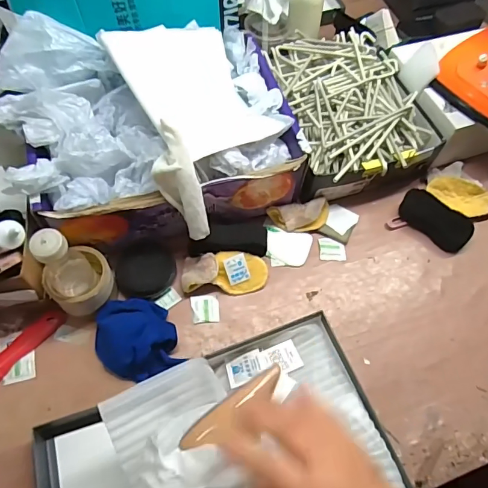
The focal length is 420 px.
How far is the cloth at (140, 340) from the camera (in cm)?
60.5
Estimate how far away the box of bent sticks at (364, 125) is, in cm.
79.0
